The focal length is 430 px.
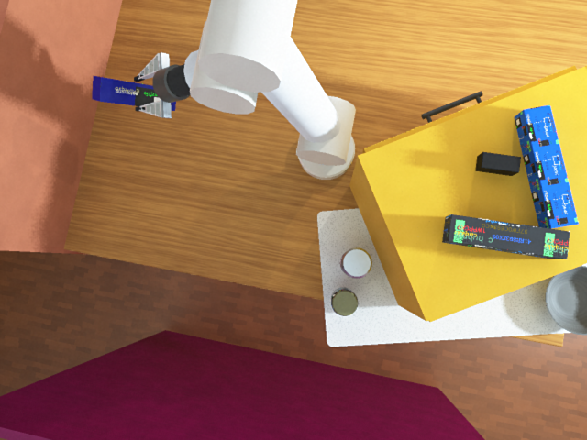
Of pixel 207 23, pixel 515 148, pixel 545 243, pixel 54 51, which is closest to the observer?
pixel 207 23

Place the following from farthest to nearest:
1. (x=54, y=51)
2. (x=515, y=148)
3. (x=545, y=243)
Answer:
(x=54, y=51)
(x=515, y=148)
(x=545, y=243)

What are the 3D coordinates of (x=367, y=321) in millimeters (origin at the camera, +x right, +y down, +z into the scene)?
(177, 243, 1022)

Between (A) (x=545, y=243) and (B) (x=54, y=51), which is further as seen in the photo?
(B) (x=54, y=51)

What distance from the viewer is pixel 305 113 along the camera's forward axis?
0.719 meters

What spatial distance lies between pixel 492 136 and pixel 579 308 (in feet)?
1.712

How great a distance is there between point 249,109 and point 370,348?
1500 millimetres

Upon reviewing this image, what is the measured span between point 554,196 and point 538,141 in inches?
3.72

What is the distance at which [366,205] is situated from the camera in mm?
904

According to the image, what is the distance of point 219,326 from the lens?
1991 mm

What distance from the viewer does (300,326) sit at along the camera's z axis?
1.961 metres

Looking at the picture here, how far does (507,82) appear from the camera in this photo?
1.056 metres

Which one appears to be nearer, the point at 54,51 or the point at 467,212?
the point at 467,212

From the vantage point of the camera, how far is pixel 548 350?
6.116 feet

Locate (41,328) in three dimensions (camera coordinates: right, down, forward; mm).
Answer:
(-1218, 526, 2059)

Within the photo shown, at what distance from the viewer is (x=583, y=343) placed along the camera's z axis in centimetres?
185.6

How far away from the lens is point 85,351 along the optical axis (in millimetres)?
2030

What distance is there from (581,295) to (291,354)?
1259 millimetres

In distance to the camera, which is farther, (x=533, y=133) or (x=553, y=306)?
(x=553, y=306)

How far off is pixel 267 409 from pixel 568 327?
2.651 feet

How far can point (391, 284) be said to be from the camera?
39.45 inches

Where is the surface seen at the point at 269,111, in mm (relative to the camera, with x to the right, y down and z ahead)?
(-63, -280, 1098)

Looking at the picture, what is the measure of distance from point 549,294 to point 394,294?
13.90 inches
